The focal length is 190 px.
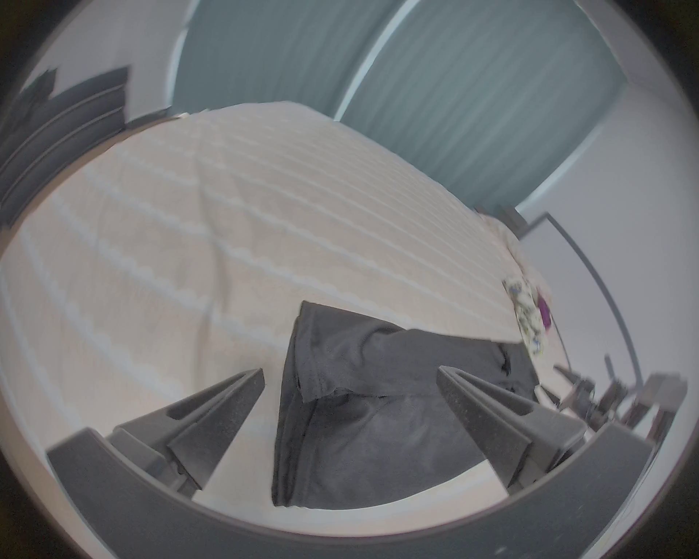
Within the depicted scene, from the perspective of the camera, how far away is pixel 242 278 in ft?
0.619

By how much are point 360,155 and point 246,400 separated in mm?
763

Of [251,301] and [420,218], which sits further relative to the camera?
[420,218]

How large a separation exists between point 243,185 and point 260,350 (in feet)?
0.848

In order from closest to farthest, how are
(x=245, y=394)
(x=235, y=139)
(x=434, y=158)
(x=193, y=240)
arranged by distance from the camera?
(x=245, y=394) → (x=193, y=240) → (x=235, y=139) → (x=434, y=158)

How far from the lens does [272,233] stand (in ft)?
0.791

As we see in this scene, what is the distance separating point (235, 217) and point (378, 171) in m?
0.543

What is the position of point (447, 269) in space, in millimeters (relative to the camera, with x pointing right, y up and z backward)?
(237, 23, -420)

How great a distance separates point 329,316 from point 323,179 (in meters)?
0.318

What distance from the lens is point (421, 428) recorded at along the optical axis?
0.163m

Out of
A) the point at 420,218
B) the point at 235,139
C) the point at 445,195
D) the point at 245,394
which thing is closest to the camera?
the point at 245,394

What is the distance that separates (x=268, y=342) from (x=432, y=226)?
0.537 meters

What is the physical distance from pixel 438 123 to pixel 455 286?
134.8 centimetres

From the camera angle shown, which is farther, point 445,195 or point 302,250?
point 445,195

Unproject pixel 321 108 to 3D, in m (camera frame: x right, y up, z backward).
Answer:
(-0.189, 1.201, -1.039)

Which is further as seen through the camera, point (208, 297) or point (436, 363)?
point (436, 363)

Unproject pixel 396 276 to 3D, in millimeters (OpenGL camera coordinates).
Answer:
(80, 5, -311)

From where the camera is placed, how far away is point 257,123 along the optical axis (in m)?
0.439

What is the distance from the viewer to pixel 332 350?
18.5cm

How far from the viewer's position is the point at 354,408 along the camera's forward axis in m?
0.153

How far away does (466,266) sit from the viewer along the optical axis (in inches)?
19.56

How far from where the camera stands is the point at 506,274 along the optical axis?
2.362 feet

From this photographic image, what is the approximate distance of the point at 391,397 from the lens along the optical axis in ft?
0.569
